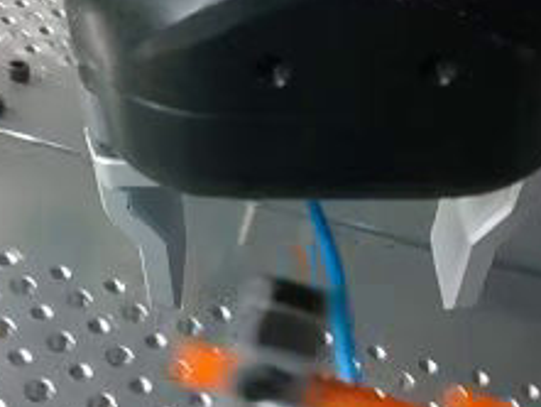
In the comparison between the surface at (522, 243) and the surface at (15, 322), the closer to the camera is the surface at (15, 322).
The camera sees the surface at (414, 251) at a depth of 32.5 cm.
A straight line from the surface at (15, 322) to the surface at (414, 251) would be 16.9 cm long.
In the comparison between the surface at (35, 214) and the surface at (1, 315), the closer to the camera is the surface at (1, 315).
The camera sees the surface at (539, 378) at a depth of 28.4 cm.
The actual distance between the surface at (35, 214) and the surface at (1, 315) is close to 5.1 cm.
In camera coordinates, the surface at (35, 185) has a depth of 30.0 cm.
